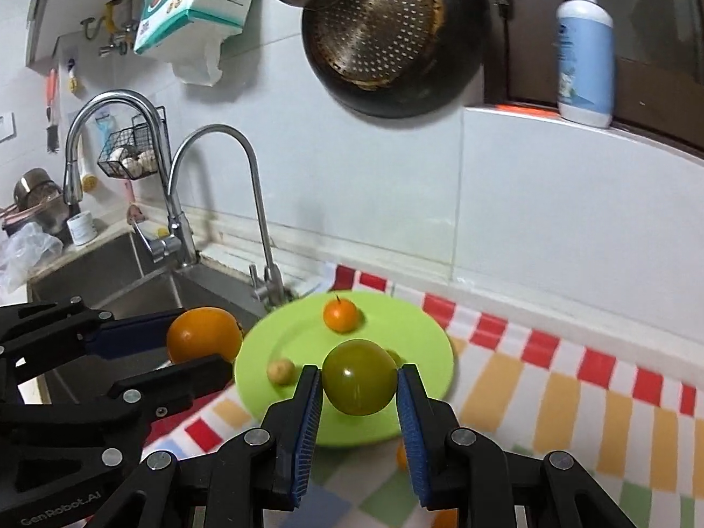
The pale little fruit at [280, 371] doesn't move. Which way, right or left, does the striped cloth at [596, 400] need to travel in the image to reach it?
left
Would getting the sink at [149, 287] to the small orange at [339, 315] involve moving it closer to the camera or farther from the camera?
closer
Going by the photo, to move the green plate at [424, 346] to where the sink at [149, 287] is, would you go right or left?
left
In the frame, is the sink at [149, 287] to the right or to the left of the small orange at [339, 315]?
left
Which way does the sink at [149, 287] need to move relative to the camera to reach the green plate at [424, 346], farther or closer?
closer
